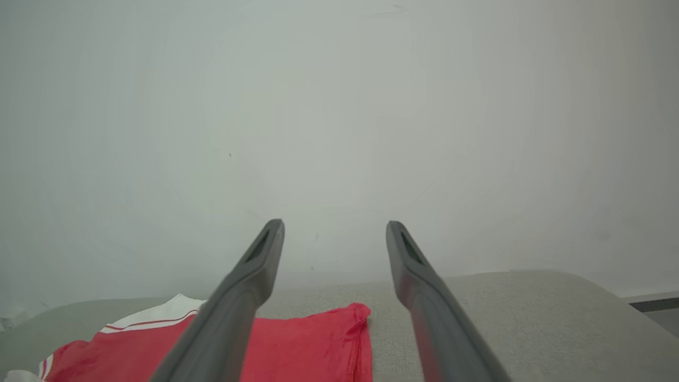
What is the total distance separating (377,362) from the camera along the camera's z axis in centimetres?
27.5

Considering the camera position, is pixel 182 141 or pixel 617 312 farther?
pixel 182 141

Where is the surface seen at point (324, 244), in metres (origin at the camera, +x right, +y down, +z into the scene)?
(-0.034, 0.144, 0.698)

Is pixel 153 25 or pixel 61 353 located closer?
pixel 61 353

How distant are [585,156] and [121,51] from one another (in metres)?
1.110

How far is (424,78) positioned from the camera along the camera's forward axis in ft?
1.839

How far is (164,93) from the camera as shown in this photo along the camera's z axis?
2.046 feet

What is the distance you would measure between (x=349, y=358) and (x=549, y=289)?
31.1 cm

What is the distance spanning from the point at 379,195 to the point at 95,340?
1.860 feet

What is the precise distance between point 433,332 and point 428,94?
1.931 ft

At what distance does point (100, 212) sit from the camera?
0.740 metres

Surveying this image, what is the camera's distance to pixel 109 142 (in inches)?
26.55

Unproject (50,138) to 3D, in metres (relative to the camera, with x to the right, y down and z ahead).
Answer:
(-0.795, -0.148, 0.688)

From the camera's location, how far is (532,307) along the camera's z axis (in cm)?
33.2

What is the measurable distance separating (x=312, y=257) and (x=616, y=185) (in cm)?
75.7

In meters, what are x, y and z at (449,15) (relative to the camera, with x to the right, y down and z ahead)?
(0.231, -0.363, 0.526)

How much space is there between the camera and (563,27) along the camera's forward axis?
1.665 ft

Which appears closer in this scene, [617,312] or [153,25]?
[617,312]

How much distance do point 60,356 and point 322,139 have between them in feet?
1.814

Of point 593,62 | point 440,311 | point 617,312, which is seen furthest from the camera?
point 593,62

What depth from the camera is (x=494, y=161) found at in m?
0.593

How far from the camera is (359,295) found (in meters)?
0.403

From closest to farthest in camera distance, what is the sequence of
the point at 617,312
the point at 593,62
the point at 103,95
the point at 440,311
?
1. the point at 440,311
2. the point at 617,312
3. the point at 593,62
4. the point at 103,95
